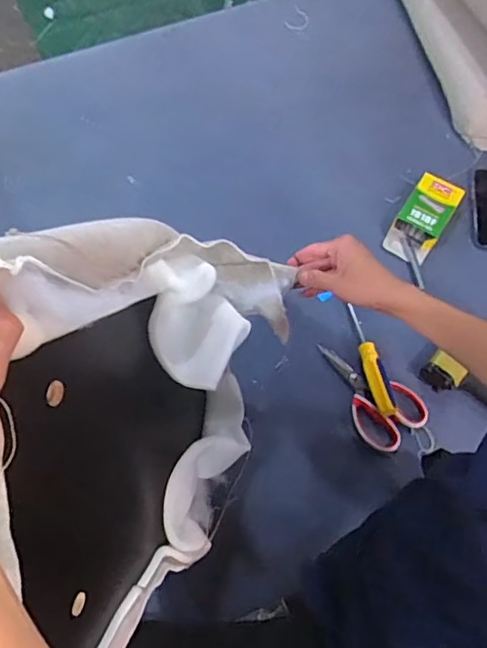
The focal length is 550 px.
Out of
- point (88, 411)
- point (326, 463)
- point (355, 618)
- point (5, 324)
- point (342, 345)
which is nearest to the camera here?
point (5, 324)

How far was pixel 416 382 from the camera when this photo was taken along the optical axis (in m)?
0.82

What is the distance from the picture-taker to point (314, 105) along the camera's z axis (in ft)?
3.55

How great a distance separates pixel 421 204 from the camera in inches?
35.73

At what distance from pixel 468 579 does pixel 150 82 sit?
1031 mm

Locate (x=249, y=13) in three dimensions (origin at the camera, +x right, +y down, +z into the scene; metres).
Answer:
(0.012, -0.601, 1.101)

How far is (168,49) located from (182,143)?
178 millimetres

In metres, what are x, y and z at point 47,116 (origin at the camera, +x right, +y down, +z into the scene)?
(-0.358, -0.378, 1.024)

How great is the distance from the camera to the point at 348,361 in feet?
2.79

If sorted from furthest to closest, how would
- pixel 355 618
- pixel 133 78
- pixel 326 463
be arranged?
pixel 133 78 > pixel 326 463 > pixel 355 618

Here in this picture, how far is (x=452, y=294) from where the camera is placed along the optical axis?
2.906 feet

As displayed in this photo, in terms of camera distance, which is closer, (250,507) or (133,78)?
(250,507)

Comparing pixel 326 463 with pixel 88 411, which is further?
pixel 326 463

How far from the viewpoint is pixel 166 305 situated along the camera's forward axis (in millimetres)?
555

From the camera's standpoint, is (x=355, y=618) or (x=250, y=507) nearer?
(x=355, y=618)

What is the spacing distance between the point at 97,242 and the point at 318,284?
0.31 metres

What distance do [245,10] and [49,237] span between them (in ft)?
2.91

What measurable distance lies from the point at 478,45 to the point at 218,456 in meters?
0.79

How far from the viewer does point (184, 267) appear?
55.4cm

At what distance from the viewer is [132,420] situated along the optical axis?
71.7cm

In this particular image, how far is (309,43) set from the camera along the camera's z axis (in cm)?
109.6

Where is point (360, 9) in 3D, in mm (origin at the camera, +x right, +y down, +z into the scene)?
(227, -609, 1106)

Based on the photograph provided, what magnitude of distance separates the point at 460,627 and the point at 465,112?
3.082ft
